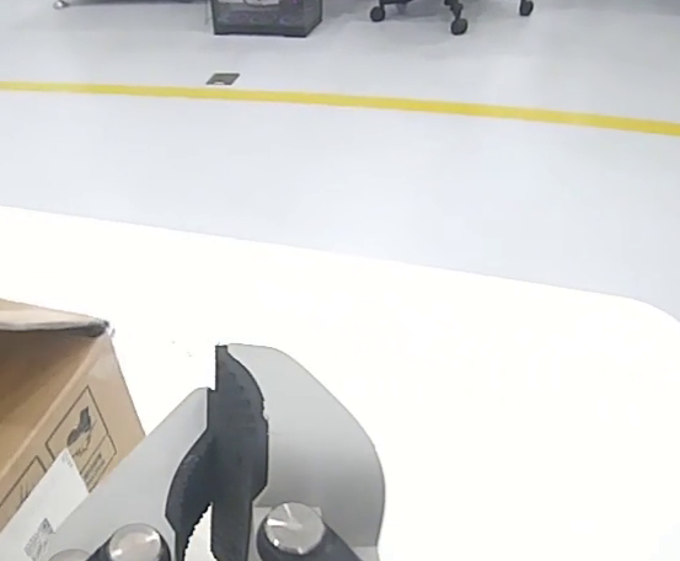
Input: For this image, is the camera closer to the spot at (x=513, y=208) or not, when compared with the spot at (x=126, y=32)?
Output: Yep.
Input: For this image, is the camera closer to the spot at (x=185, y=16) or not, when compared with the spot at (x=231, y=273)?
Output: Nope.
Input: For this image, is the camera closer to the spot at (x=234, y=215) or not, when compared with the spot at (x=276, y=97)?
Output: Yep.
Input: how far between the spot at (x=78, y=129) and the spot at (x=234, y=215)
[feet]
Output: 3.0
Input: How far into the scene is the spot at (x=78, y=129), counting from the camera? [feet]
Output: 7.3
